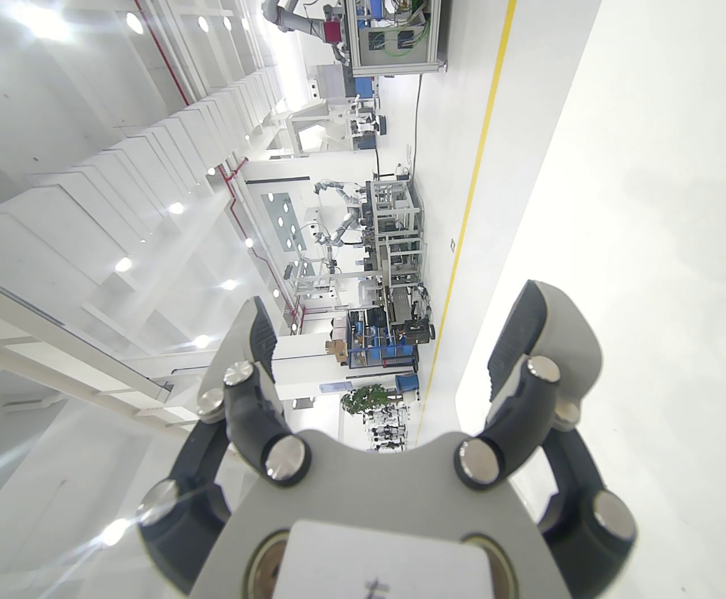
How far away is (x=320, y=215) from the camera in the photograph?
6.217 meters

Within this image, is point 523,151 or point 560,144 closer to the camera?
point 560,144

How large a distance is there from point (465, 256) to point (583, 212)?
238.7 centimetres

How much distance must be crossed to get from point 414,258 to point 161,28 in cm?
520.3

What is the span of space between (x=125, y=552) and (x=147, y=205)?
4.851 meters

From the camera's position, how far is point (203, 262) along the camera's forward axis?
15.834 feet

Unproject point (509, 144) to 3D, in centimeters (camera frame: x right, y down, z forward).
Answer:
(81.7, -88.9, 166.0)

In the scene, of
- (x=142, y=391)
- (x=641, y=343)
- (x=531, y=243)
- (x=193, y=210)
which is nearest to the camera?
(x=641, y=343)

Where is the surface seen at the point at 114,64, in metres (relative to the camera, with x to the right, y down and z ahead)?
(-3.650, -2.906, 3.380)

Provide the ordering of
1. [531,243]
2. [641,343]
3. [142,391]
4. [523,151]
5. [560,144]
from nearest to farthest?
[641,343], [560,144], [531,243], [523,151], [142,391]

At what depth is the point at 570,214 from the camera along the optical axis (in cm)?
27.6

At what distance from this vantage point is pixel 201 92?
4.359 meters

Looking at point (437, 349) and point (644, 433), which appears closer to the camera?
point (644, 433)

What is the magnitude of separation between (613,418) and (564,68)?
1.578 meters

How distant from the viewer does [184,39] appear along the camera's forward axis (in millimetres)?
4007

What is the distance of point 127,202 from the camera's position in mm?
3157

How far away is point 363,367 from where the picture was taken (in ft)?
19.057

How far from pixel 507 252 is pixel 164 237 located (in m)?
5.090

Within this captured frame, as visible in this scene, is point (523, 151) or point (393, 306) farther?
point (393, 306)

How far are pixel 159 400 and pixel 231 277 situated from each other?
2481mm

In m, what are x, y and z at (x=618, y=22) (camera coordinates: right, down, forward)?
(0.190, -0.209, 0.204)

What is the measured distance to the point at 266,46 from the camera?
556.0 centimetres

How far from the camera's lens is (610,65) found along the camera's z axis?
0.215 metres
